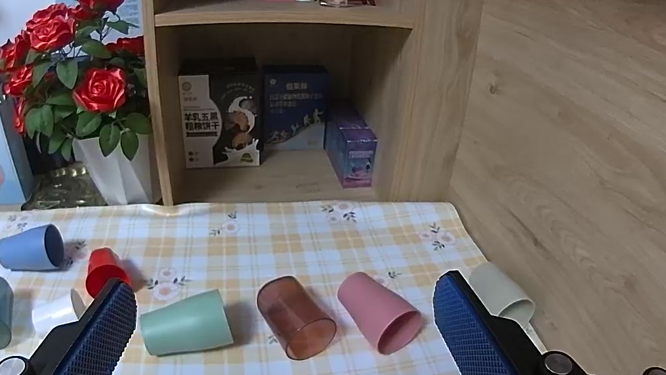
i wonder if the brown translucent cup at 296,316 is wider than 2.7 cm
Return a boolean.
true

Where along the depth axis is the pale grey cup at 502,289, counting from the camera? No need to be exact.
49 cm

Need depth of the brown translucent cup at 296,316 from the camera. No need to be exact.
46 cm

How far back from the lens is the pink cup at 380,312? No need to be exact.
47 cm

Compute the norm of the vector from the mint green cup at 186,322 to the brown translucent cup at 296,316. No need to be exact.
13 cm

